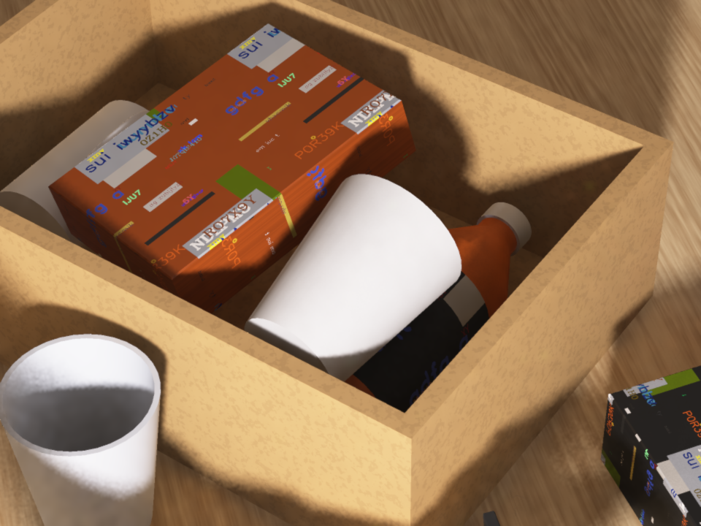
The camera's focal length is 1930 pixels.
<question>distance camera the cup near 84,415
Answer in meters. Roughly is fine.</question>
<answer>about 1.03 meters</answer>
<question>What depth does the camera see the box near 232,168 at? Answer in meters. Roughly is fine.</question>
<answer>about 1.06 meters</answer>
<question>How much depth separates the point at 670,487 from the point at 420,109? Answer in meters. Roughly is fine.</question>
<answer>about 0.18 meters</answer>
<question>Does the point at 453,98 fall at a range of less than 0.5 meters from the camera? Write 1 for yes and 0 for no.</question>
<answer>0</answer>
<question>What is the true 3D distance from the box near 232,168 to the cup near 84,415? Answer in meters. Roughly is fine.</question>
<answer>about 0.16 meters</answer>
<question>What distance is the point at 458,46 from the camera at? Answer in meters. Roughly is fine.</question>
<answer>about 1.32 meters</answer>
